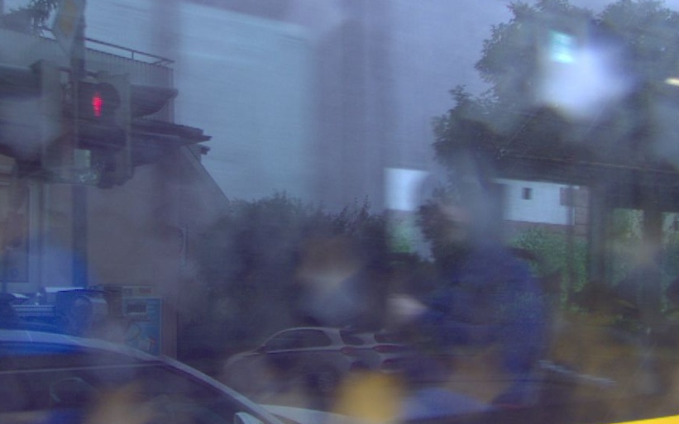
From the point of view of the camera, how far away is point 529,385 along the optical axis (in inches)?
94.8

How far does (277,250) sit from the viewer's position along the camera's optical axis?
78.9 inches

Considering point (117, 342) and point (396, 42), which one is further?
point (396, 42)

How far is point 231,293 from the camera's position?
2015 mm

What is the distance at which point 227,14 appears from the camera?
175 cm

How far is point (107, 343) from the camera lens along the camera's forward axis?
1911mm

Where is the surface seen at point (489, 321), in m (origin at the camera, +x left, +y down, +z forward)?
(-0.43, 0.31, 2.47)

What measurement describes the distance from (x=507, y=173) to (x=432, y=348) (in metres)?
0.73

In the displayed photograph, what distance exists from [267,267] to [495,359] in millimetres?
871

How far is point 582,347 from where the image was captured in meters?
2.42

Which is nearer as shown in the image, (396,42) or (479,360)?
(396,42)

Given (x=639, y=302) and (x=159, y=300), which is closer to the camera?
(x=159, y=300)

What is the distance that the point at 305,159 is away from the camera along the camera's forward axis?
6.52ft

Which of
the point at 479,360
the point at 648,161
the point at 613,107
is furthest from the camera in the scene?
the point at 648,161

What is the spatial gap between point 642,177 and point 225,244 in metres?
5.27

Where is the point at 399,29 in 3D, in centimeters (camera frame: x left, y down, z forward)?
(-13, -40, 197)

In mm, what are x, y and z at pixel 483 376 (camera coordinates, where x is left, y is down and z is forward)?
(-407, 458, 2415)

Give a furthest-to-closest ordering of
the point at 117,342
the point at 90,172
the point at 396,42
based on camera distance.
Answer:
the point at 396,42, the point at 117,342, the point at 90,172

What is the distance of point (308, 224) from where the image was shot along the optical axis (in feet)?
6.15

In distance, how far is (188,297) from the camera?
1.93 meters

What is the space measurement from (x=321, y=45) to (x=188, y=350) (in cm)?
76

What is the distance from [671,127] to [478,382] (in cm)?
446

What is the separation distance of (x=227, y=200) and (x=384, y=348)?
0.54m
